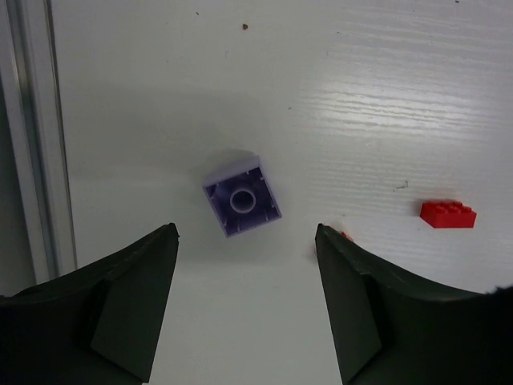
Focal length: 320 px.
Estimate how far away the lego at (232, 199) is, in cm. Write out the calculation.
Real size ≈ 3.0 cm
Endpoints: (212, 207), (267, 186)
Size in the image = √((267 - 212)² + (207 - 186)²) = 59 px
Distance from the camera = focal length × real size / size in the image = 320 × 3.0 / 59 = 16.3 cm
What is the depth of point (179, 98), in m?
0.160
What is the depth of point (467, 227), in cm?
17.9
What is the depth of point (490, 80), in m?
0.165
